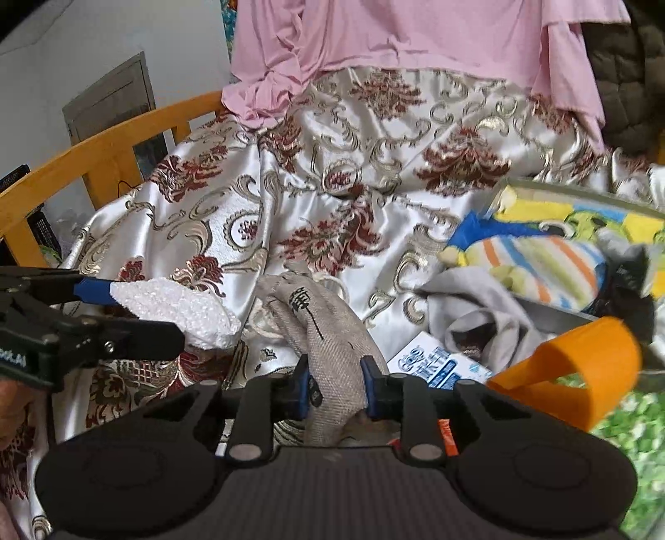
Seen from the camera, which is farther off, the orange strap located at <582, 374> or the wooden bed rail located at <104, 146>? wooden bed rail
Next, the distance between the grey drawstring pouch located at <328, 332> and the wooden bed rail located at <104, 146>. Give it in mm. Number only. 557
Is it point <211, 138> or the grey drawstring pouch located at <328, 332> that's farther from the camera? point <211, 138>
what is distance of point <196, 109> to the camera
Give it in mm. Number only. 614
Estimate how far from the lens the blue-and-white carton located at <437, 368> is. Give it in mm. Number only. 202
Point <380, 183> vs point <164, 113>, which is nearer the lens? point <380, 183>
